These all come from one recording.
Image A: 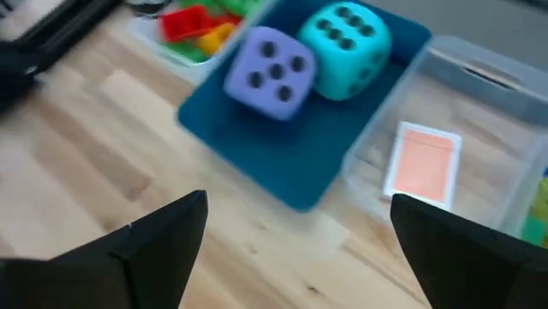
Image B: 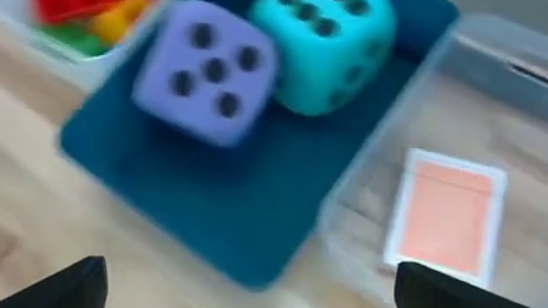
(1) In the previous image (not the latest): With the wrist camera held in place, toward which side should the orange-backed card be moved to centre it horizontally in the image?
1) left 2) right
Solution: 1
